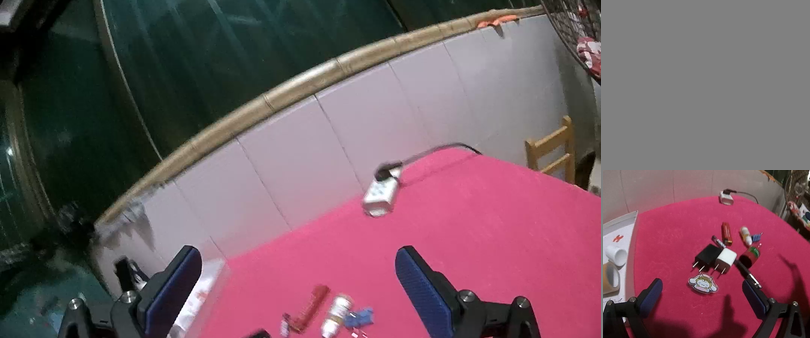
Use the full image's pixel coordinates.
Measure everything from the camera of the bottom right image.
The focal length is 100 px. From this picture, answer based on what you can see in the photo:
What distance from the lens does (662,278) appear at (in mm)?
141

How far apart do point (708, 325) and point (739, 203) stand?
18.66 inches

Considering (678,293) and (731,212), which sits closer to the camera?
(678,293)

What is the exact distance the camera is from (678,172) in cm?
25.6

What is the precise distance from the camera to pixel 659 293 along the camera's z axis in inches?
3.83

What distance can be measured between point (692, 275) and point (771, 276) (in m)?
0.16

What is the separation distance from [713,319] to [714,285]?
4.9 centimetres

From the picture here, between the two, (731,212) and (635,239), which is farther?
(731,212)

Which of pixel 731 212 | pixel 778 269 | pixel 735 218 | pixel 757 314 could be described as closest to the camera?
pixel 757 314

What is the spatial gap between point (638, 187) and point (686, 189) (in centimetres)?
20.1

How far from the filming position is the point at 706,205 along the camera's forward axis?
34.0 cm

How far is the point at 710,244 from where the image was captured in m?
0.17

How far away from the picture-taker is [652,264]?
0.15m

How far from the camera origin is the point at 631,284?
0.361 ft

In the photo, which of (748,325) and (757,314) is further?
(748,325)

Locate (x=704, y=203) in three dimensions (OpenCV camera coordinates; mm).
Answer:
(-6, -208, 354)

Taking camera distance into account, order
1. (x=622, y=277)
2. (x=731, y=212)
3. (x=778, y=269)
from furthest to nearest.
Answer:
(x=731, y=212) > (x=778, y=269) > (x=622, y=277)

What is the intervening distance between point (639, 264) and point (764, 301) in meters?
0.20

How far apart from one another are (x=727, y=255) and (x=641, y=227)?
9.75 inches

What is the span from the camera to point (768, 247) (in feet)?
0.71

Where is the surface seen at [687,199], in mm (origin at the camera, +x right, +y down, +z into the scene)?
(-80, -241, 368)

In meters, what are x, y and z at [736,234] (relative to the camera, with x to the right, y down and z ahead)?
(0.076, -0.050, 0.233)

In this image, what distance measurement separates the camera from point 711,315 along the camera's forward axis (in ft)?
0.37
